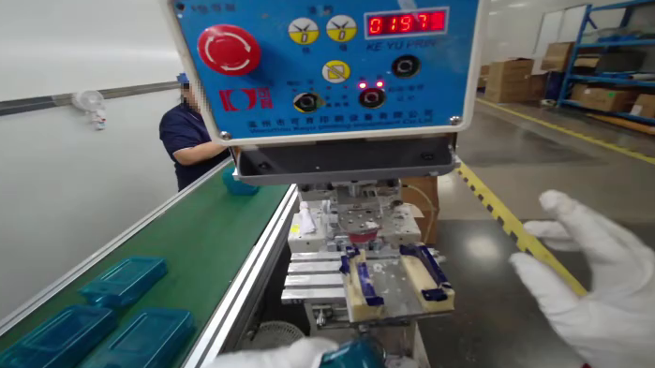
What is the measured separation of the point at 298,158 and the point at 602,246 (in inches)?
9.91

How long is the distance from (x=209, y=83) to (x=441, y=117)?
0.181 meters

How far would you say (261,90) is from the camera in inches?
8.42

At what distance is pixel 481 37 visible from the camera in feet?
0.603

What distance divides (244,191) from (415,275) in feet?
2.360

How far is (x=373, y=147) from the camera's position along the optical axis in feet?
0.971

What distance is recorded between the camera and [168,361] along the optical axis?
1.535 ft

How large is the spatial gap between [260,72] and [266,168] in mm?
138

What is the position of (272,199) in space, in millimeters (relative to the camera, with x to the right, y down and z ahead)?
(-185, 65, 1006)

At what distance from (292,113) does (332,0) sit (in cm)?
10.3

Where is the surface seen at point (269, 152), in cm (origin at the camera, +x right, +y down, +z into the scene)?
(-6.1, -4.5, 30.5)

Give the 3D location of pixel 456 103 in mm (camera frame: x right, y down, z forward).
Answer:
(100, -84, 215)

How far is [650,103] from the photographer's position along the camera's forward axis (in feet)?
12.568

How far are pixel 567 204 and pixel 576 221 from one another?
0.045 ft

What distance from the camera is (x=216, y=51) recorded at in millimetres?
175

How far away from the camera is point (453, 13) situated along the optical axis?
0.175 meters

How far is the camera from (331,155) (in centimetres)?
30.5

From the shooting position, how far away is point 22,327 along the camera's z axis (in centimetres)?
56.0
